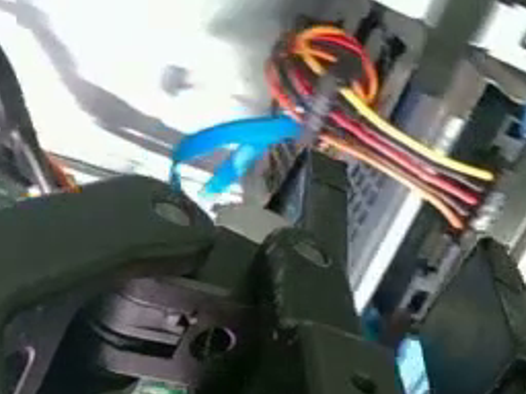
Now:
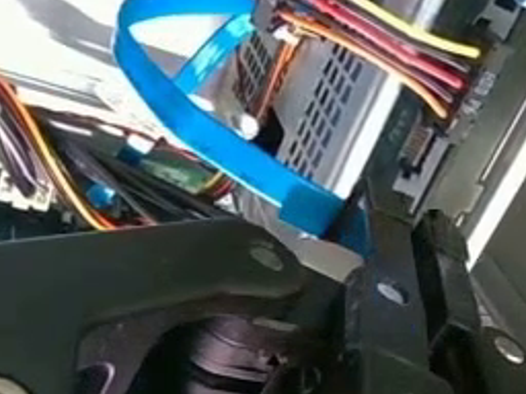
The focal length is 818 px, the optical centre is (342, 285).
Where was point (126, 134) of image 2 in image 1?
hidden
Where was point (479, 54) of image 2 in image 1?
[490, 176]
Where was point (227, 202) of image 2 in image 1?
hidden
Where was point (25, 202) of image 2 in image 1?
hidden
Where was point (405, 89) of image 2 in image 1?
[426, 203]
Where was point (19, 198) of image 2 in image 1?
hidden
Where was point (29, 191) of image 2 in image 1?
hidden
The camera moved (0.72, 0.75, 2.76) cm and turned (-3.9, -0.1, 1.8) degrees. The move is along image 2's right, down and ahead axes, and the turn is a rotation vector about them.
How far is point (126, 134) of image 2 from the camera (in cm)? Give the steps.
Match in image 1: hidden, so can't triangulate
Depth ≈ 27.4 cm
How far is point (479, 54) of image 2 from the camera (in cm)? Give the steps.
Match in image 1: (490, 176)
Lens distortion: small
With the camera's turn undone = (490, 176) rotated by (3.9, 0.1, -1.8) degrees = (489, 114)
Disparity in y = 114 - 54 = 60 px
Pixels from centre = 114 - 285 = -171 px
Depth = (focal length × move down - pixels from centre × move ahead) / disparity = (818 × 0.75 - (-171) × 2.76) / 60 = (613.5 - (-471.96)) / 60 = 1085.46 / 60 = 18.1 cm
